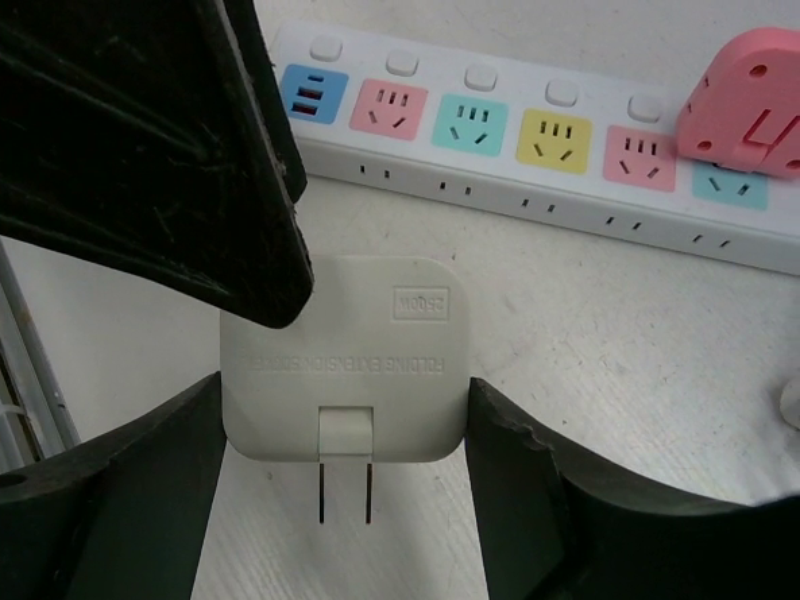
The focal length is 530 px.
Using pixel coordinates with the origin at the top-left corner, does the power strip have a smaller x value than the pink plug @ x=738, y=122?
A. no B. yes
B

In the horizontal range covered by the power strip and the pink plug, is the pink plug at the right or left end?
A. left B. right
B

